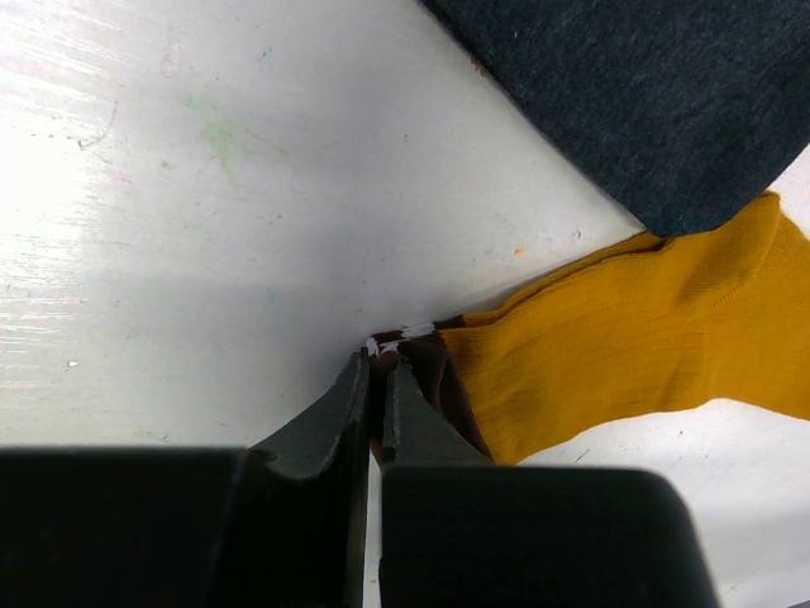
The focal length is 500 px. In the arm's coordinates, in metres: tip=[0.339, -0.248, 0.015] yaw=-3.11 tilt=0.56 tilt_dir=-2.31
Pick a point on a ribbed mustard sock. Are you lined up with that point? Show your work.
Ribbed mustard sock: pixel (653, 323)
Spot straight below the gripper: (376, 354)
Offset right in the image: about 0.109 m
Offset up in the image: about -0.007 m, after correcting for the viewing angle (in raw pixels, the point is above the landing spot)
Image right, in the arm's axes = (cos(yaw), sin(yaw)) = (cos(-3.11), sin(-3.11)) = (-1.000, -0.032)
Image up, in the arm's axes = (-sin(yaw), cos(yaw)) = (0.032, -1.000)
Move = offset right * image right + offset up * image up = 0.109 * (-1.000, -0.032) + (-0.007) * (0.032, -1.000) = (-0.109, 0.004) m
Goal = tip + move = (0.339, -0.248) + (-0.109, 0.004) = (0.230, -0.244) m
Length of the move = sqrt((-0.109)^2 + 0.004^2) = 0.109 m
Lined up (within 0.02 m)? 0.109 >= 0.02, so no
